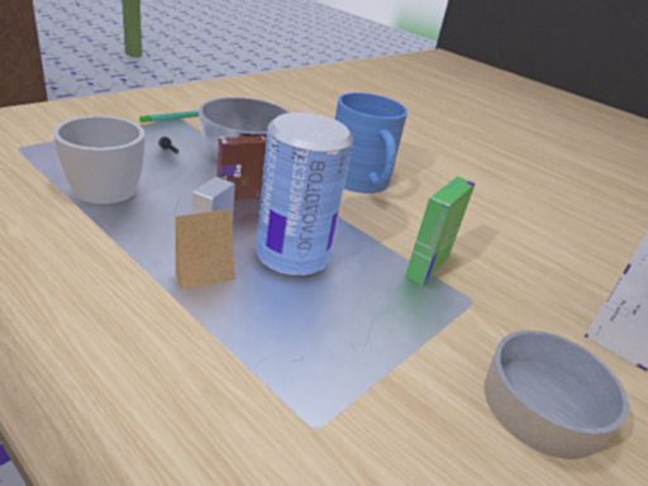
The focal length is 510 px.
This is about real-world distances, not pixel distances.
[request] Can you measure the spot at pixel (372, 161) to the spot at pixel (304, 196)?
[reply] roughly 190 millimetres
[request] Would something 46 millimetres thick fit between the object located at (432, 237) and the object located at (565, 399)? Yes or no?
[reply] yes
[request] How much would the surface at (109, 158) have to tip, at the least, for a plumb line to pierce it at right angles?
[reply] roughly 87 deg
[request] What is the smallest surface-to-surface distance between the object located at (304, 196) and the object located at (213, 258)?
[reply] roughly 27 millimetres
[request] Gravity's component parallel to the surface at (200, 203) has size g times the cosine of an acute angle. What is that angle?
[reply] roughly 1 deg
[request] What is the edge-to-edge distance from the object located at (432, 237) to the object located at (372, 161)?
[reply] roughly 79 millimetres
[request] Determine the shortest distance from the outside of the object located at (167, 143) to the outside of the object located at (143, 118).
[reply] roughly 73 millimetres
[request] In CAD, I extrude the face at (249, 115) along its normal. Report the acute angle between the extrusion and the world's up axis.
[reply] roughly 74 deg
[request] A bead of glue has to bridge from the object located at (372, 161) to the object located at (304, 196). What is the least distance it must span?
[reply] roughly 102 millimetres
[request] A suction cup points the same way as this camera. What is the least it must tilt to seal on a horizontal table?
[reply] roughly 56 deg
